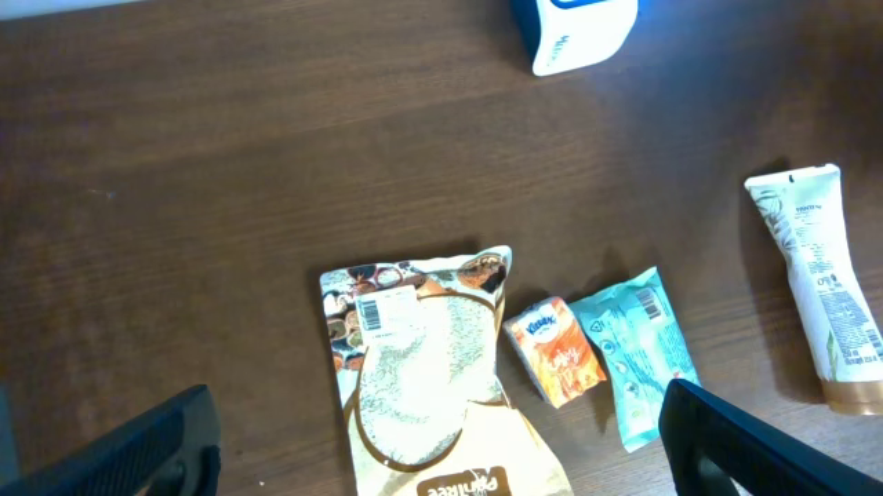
From the camera's viewpoint, on which side of the barcode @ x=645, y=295 is the tube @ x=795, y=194 located: right or left? right
Measured horizontally, which is nearer the left border of the photo: the tube or the barcode? the barcode
If the screen darkens row by row starting at the bottom, which of the barcode or the tube goes dark first? the barcode
